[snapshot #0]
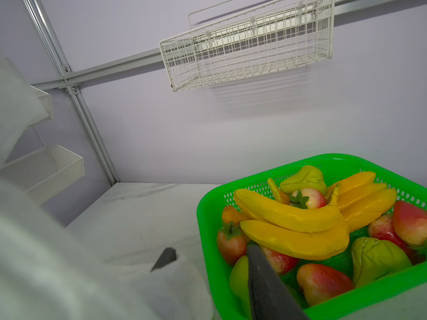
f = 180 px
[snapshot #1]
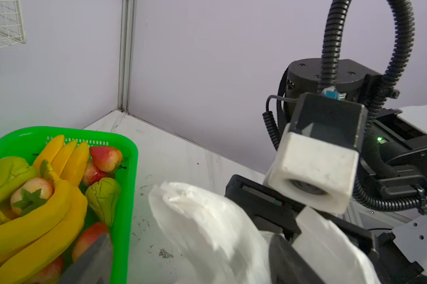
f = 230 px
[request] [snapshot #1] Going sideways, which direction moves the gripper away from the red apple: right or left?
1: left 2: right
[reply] 2
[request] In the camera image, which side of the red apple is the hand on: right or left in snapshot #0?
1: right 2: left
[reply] 2
